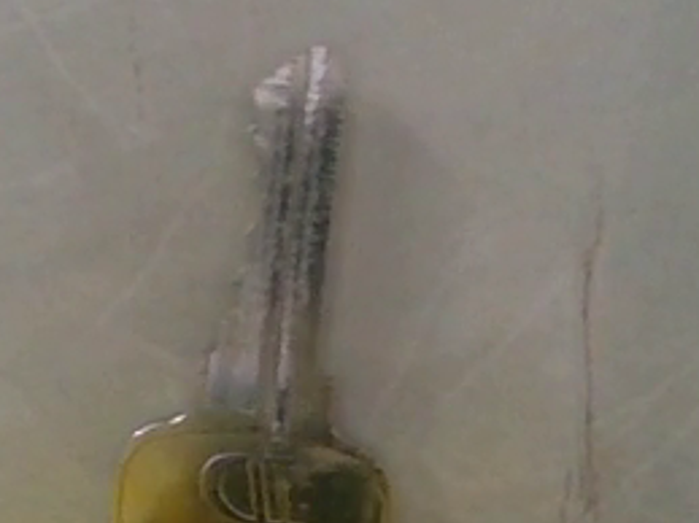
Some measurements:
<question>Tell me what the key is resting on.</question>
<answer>The key is resting on a pale grey, scratched surface.</answer>
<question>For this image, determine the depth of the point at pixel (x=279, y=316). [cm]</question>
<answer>9.4</answer>
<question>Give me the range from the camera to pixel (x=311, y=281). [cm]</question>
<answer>9.4</answer>
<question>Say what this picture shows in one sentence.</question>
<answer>It shows a close-up of a silver-bladed key with a yellowish head on a plain, scuffed surface.</answer>
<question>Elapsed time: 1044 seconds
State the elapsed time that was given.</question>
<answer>The elapsed time given is 1044 seconds.</answer>
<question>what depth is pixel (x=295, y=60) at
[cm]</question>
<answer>9.3</answer>
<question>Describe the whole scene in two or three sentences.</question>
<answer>A metal key with a yellowish, see-through-looking head lies on a pale grey surface, its blade pointing toward the top of the picture. The surface has faint scratches and a thin dark reddish mark to the right of the key. The image is blurry, and part of the key's head is cut off at the bottom edge.</answer>
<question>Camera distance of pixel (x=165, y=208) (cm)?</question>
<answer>9.3</answer>
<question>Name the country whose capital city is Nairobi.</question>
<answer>Nairobi is the capital of Kenya.</answer>
